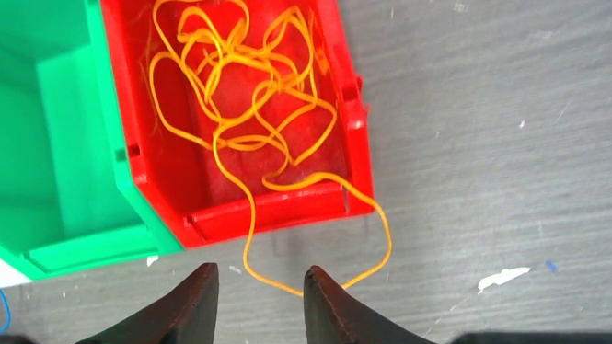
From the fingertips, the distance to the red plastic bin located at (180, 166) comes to 12.2 centimeters.
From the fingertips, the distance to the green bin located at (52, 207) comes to 22.0 centimeters.
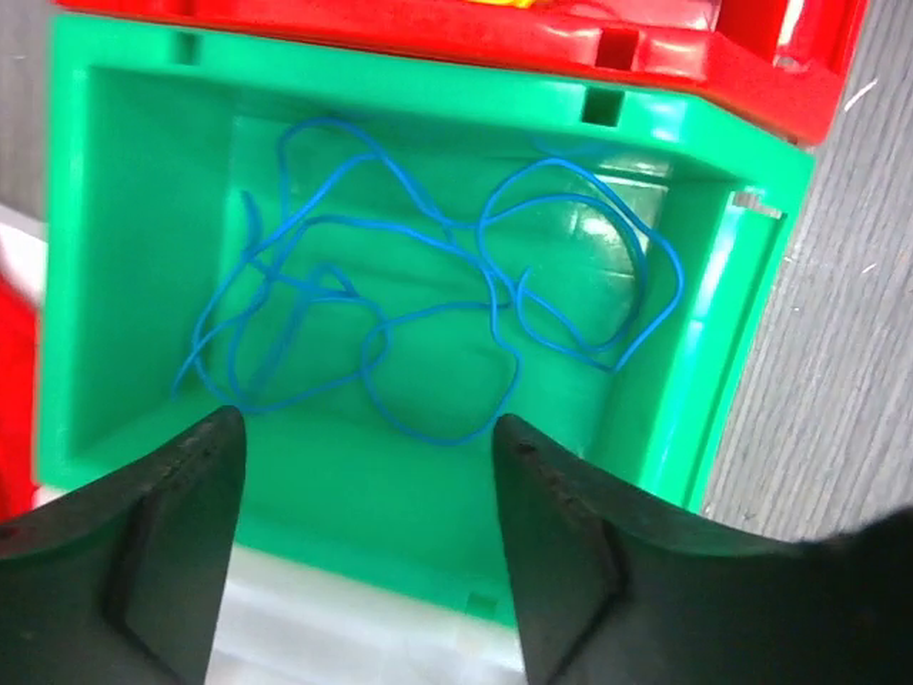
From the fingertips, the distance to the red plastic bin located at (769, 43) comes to 12.5 centimeters.
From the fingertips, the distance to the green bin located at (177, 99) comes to 10.3 centimeters.
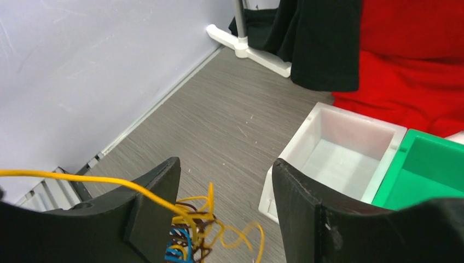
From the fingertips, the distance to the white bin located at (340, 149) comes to 30.3 centimeters.
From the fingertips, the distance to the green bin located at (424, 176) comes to 32.6 centimeters.
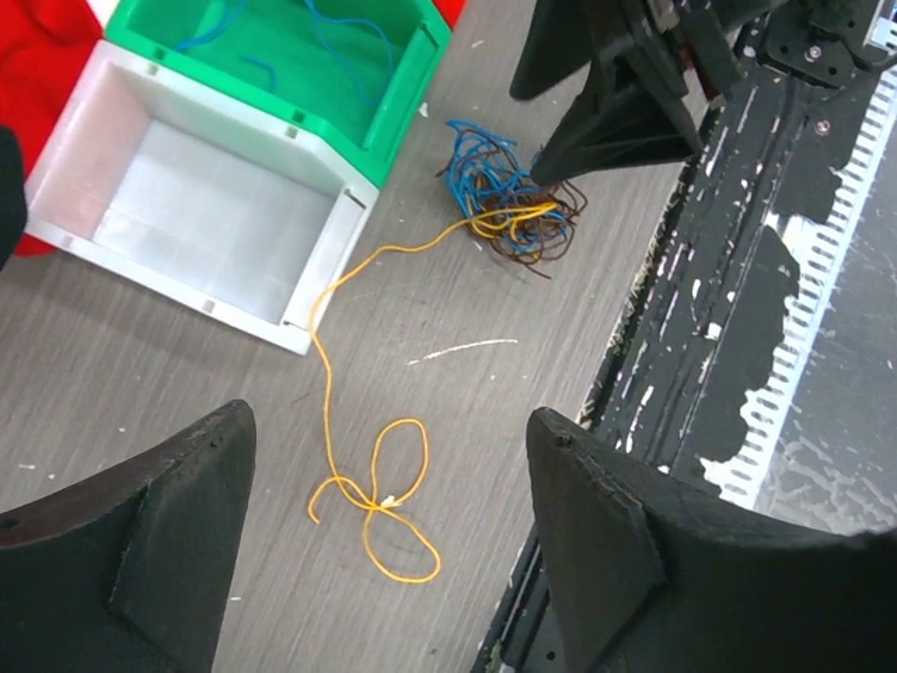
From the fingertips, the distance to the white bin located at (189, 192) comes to 33.2 centimeters.
